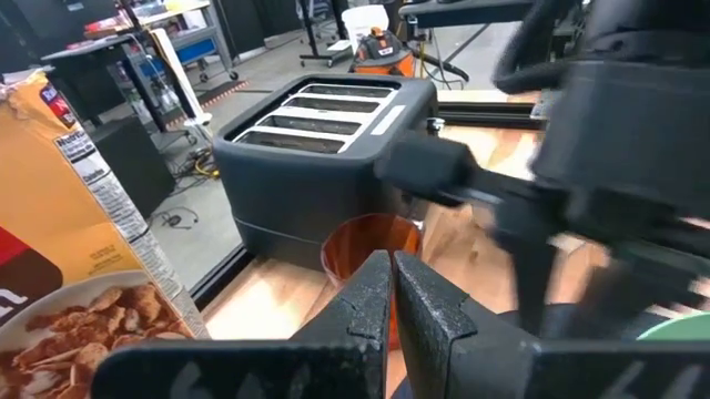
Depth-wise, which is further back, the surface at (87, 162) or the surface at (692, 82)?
the surface at (87, 162)

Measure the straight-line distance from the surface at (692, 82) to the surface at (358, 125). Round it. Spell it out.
thirty-two centimetres

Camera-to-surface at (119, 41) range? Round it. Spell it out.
two hundred sixty-seven centimetres

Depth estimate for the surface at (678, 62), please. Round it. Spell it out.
twelve centimetres

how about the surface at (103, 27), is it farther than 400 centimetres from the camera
no

